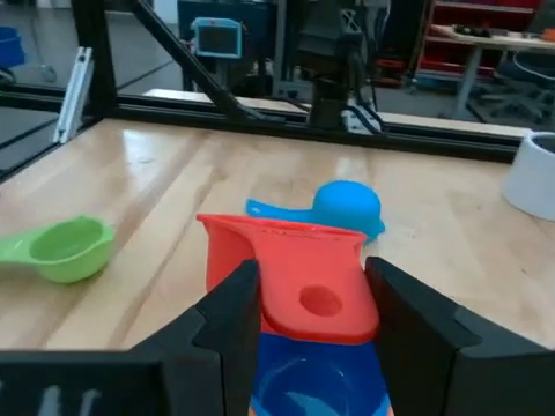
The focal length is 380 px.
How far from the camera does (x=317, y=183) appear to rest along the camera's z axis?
46.0 centimetres

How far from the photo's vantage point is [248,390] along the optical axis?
0.272 feet

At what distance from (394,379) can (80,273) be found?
270mm

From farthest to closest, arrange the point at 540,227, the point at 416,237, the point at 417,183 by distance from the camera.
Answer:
the point at 417,183
the point at 540,227
the point at 416,237

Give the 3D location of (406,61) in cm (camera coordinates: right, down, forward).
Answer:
(122.6, -139.3, 357.0)

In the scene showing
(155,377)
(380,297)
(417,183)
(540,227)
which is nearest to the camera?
(155,377)

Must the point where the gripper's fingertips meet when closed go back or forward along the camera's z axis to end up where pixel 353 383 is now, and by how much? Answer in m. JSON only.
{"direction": "forward", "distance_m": 0.103}

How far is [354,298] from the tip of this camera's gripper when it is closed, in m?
0.02

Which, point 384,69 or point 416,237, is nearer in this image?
point 416,237

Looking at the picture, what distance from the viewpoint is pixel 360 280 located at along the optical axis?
9.9 cm

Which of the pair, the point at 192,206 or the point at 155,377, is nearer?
the point at 155,377

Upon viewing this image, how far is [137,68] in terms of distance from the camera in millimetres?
3903

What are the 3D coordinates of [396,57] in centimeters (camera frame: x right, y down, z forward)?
(113.1, -144.3, 358.4)

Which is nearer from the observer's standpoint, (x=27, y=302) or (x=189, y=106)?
(x=27, y=302)

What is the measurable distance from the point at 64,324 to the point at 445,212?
38.7 cm

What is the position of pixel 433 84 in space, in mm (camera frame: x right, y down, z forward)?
(1489, -1181, 3597)

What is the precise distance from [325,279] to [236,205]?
1.030 feet

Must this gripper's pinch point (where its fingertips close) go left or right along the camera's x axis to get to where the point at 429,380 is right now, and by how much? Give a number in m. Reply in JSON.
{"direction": "right", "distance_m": 0.019}

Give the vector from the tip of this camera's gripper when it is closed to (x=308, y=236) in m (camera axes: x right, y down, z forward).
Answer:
(0.001, -0.010, 0.007)

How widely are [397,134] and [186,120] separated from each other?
1.063 feet

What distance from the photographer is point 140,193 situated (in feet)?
1.35

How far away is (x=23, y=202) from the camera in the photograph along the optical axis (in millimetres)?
382

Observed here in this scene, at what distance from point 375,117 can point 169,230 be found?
1.204ft

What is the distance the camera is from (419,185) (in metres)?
0.47

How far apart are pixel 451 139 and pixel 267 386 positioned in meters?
0.50

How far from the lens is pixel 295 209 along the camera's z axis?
402 millimetres

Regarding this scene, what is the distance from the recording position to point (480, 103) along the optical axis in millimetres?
3506
